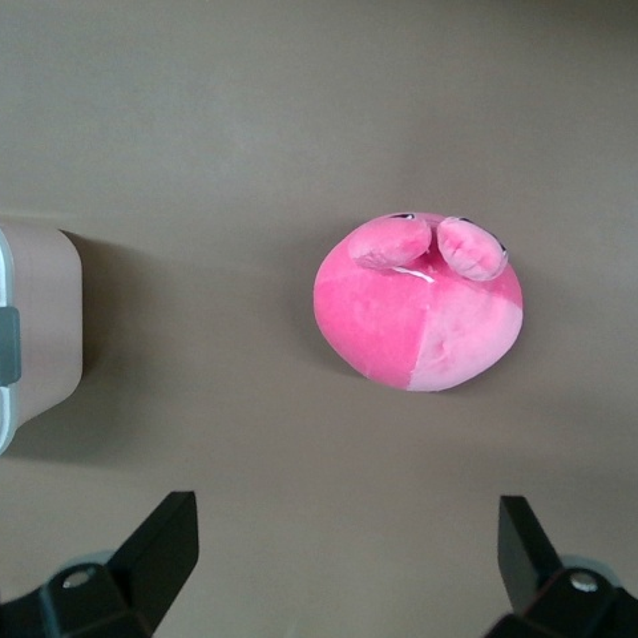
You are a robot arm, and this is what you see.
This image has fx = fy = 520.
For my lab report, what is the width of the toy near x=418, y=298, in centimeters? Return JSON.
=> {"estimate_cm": 18.2}
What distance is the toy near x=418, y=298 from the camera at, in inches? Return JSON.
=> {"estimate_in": 15.6}
